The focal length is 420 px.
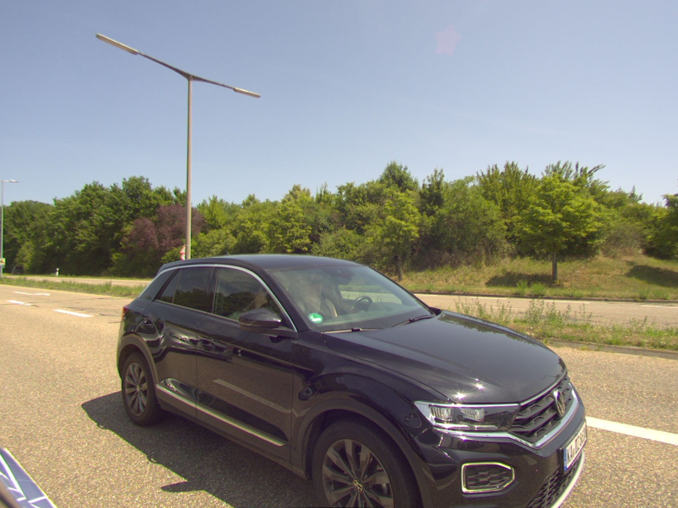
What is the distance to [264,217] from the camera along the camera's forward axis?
130 ft

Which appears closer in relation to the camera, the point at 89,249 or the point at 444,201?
the point at 444,201

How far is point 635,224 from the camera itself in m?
30.1

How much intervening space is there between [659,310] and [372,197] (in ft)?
81.6

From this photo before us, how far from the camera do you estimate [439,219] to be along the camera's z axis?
96.9ft

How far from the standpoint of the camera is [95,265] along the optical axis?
6087 centimetres

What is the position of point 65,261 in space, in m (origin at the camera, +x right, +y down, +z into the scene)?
(-44.56, 1.23, 68.68)

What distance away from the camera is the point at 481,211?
2947cm

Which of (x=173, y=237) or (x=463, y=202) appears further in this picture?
(x=173, y=237)

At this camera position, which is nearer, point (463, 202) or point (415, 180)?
point (463, 202)

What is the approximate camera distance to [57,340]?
8.13 meters

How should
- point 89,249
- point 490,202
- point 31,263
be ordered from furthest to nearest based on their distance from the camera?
point 31,263 → point 89,249 → point 490,202

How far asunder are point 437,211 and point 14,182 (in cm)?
3721

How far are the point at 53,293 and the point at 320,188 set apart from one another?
24.3 m

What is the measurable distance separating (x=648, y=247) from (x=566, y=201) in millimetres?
12512

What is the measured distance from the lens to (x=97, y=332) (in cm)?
917

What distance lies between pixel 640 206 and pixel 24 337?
125 ft

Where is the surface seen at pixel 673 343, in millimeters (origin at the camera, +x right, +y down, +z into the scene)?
(5116, 1335, 6473)

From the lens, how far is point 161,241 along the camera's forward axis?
48.7m

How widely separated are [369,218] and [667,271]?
66.3 feet

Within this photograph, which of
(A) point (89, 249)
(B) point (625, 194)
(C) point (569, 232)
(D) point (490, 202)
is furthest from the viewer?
(A) point (89, 249)

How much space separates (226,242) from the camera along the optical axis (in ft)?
137

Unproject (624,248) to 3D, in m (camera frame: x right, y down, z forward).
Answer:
(20.35, -0.37, 30.14)
